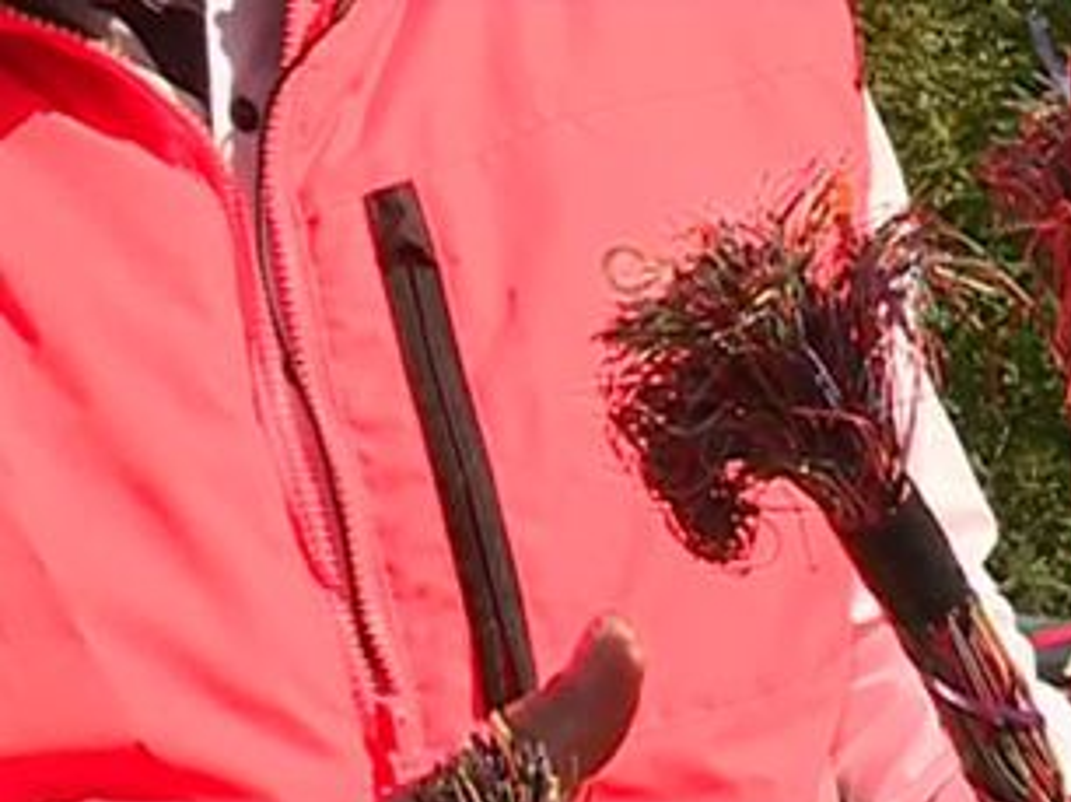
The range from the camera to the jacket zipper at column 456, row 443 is 40.7 inches.
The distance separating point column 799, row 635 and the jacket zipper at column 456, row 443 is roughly 4.4 inches.
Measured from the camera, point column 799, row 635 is 43.3 inches away.
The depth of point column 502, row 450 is 41.3 inches.
